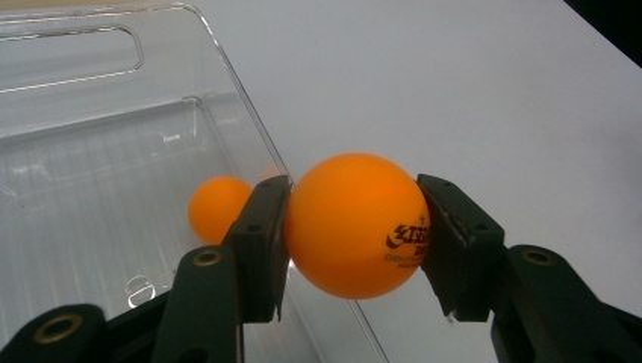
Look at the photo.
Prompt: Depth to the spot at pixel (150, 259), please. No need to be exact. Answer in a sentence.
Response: The z-distance from the camera to the spot at pixel (150, 259) is 19 centimeters.

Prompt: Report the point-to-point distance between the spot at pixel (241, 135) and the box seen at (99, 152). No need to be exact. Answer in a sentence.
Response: The straight-line distance between the spot at pixel (241, 135) and the box seen at (99, 152) is 9 centimeters.

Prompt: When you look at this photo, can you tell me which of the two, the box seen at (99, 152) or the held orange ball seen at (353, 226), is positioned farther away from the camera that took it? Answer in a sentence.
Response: Seen from the camera, of the box seen at (99, 152) and the held orange ball seen at (353, 226) the further one is the box.

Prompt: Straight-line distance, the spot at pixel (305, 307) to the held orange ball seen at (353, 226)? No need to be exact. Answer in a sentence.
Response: The actual distance between the spot at pixel (305, 307) and the held orange ball seen at (353, 226) is close to 15 centimeters.

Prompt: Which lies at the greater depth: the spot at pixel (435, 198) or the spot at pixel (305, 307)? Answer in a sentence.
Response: Of the spot at pixel (435, 198) and the spot at pixel (305, 307), the camera is farther from the spot at pixel (305, 307).

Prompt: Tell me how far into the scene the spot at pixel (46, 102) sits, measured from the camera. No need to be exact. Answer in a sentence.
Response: The spot at pixel (46, 102) appears at a camera distance of 22 centimeters.

